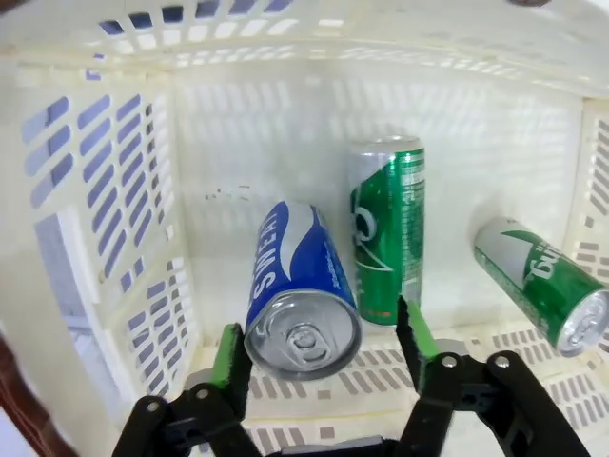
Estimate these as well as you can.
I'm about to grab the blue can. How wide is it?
Approximately 0.047 m
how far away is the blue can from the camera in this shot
Approximately 0.148 m
